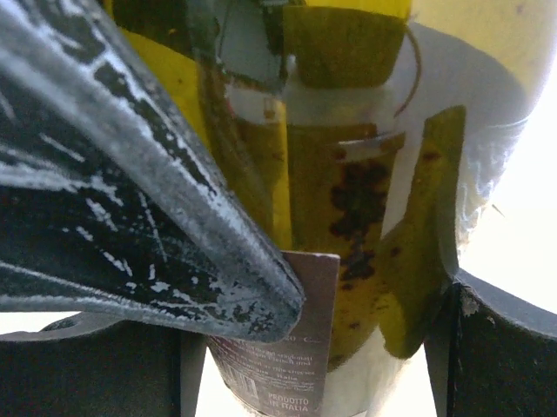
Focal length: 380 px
how far is point x=489, y=113 from point x=426, y=110 in real life
Give it in cm.
1.4 cm
Does the gap between the lens and point x=141, y=394 exceed 11 cm?
No
How much distance separates the camera from point x=475, y=343? Give it in cm.
8.2 cm
